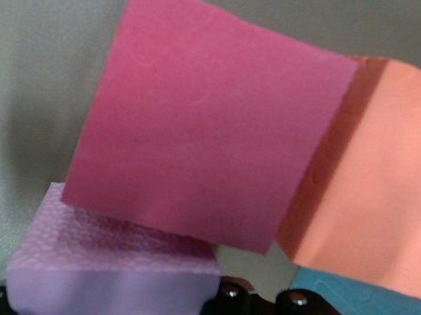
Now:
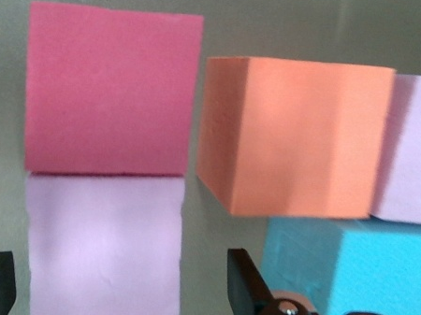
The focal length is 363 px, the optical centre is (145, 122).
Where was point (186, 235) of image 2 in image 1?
hidden
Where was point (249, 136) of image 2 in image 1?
[354, 166]
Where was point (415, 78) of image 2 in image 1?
out of view
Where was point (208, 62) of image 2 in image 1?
hidden
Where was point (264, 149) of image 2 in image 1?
[368, 188]
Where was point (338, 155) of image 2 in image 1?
out of view
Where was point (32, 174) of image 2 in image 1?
moved
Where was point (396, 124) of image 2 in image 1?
out of view
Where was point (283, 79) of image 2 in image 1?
out of view
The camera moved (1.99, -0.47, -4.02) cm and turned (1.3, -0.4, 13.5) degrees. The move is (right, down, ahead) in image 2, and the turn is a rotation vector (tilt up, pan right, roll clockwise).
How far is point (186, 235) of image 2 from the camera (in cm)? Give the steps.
In image 1: hidden, so can't triangulate
Depth ≈ 20.8 cm
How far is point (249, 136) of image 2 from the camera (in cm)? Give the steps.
In image 1: (354, 166)
Lens distortion: small
With the camera's turn undone = (354, 166) rotated by (-1.3, 0.4, -13.5) degrees = (363, 124)
Disparity in x = 363 − 249 = 114 px
Pixels from centre = 363 − 145 = 218 px
Depth = (focal length × move right − pixels from centre × move ahead) / disparity = (363 × 1.99 − 218 × (-4.02)) / 114 = (722.37 − (-876.36)) / 114 = 1598.73 / 114 = 14.0 cm
